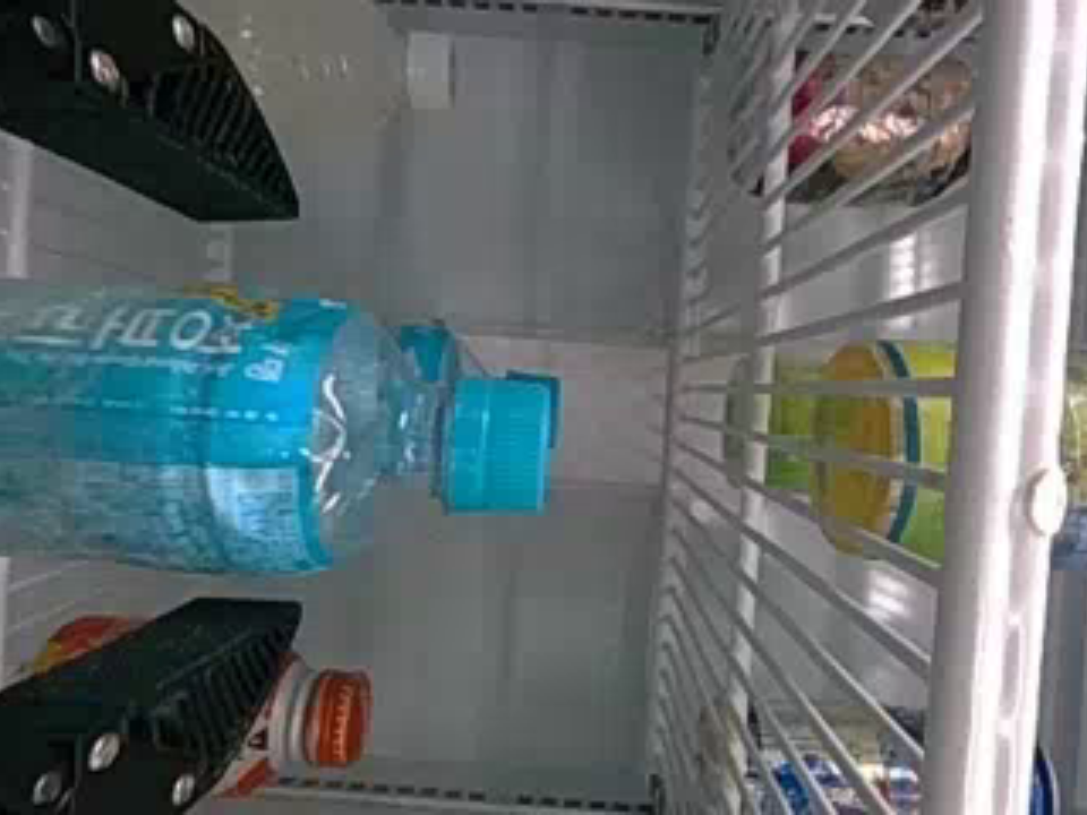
**Suppose the cap seen at (497,432) and the blue-capped bottle seen at (188,426) trade spots. Would the cap seen at (497,432) then be the one farther left in the image? Answer in JSON.**
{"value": "yes"}

**Which way, left or right, is the correct direction to pan the camera to centre the blue-capped bottle seen at (188,426)? Answer in JSON.**
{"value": "left"}

